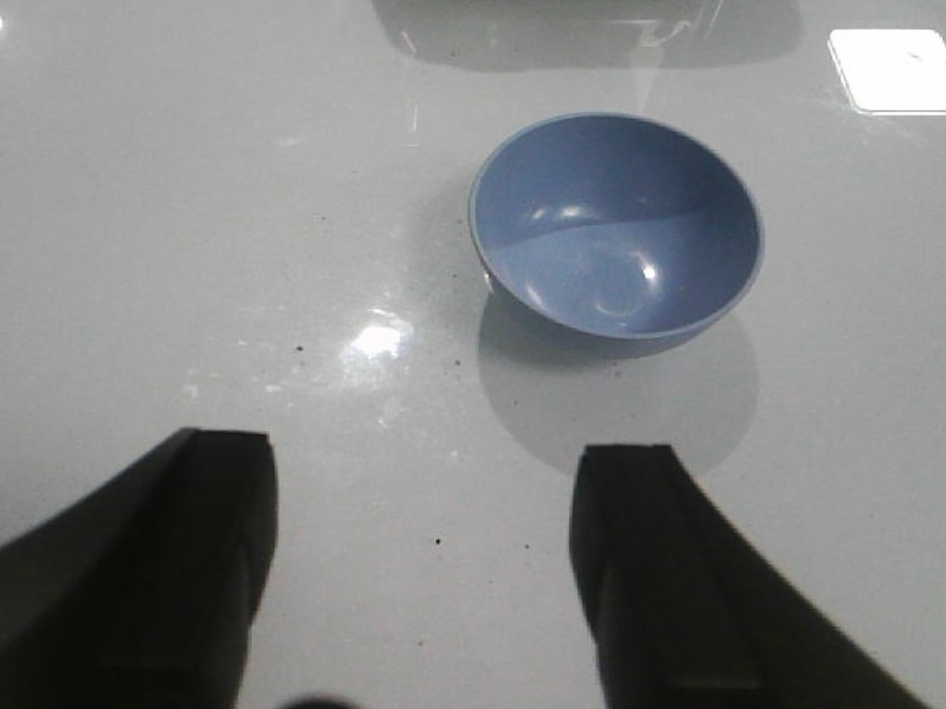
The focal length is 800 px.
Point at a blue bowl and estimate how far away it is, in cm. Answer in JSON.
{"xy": [612, 224], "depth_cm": 43.1}
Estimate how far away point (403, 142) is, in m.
0.47
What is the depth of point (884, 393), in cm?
38.4
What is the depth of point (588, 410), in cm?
37.9
